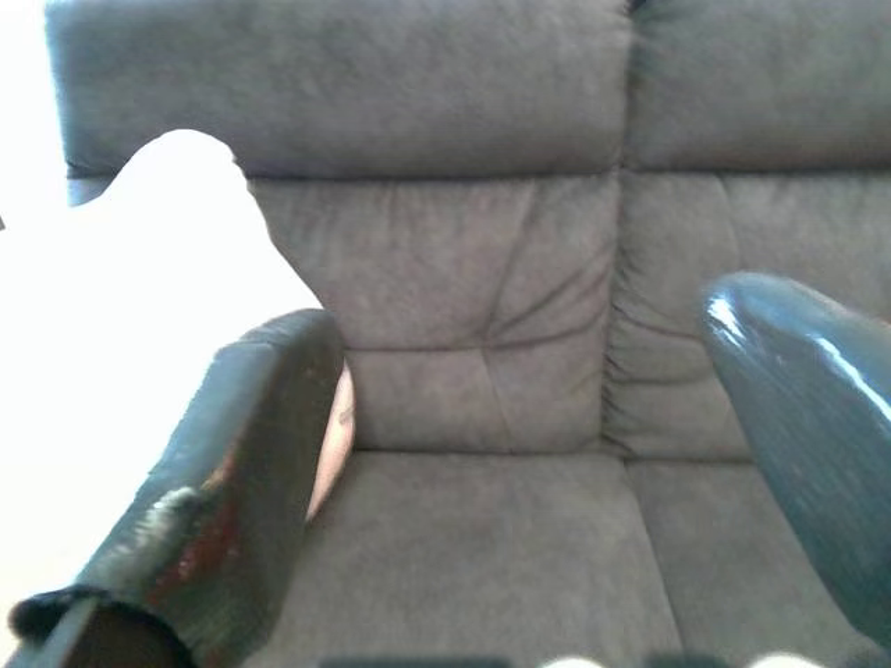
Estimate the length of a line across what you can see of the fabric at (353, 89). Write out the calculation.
Physical size ≈ 62.2 cm
Edge pixels: (57, 89), (624, 89)
Size in pixels = 624 - 57 = 567 px
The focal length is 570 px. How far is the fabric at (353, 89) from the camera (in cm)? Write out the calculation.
Distance = focal length * physical size / size in pixels = 570 * 62.2 / 567 = 62.5 cm
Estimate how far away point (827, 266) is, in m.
0.568
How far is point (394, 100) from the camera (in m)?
0.578
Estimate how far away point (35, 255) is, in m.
0.356
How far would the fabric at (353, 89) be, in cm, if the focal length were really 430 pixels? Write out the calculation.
Distance = focal length * physical size / size in pixels = 430 * 62.2 / 567 = 47.2 cm
